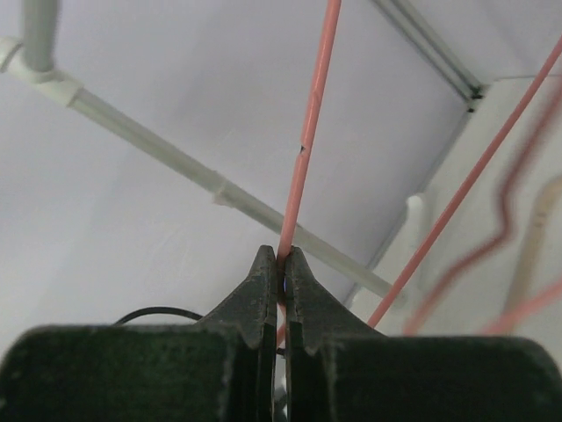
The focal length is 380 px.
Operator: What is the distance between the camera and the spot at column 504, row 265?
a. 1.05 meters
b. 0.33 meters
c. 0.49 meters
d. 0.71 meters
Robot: c
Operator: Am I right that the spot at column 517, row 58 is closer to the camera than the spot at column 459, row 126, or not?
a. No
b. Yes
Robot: b
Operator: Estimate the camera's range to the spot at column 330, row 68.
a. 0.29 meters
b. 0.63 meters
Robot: b
